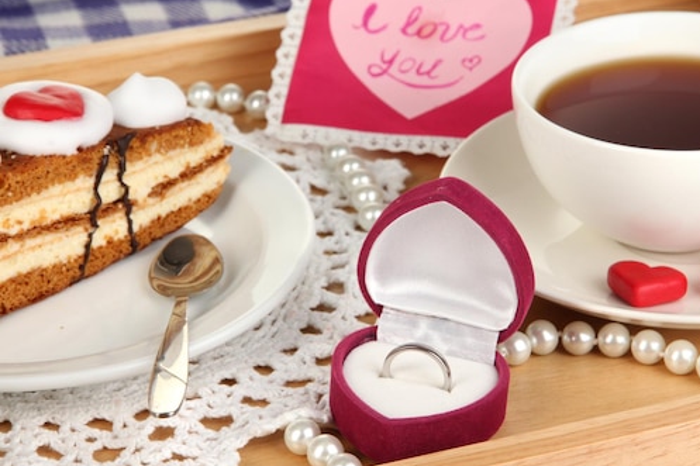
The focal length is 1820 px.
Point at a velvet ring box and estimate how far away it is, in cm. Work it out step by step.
Position in the image: (442, 310)
Edges: (392, 459), (468, 186)
Apparent span = √((468 - 392)² + (459 - 186)²) = 283 px
Real span ≈ 7.7 cm
Depth = focal length × real span / apparent span = 1820 × 7.7 / 283 = 49.5 cm
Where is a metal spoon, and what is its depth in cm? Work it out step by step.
Position in the image: (179, 283)
Edges: (162, 416), (192, 234)
Apparent span = √((192 - 162)² + (416 - 234)²) = 184 px
Real span ≈ 5.6 cm
Depth = focal length × real span / apparent span = 1820 × 5.6 / 184 = 55.4 cm
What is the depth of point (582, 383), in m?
0.523
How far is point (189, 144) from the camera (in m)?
0.592
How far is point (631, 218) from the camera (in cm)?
54.0
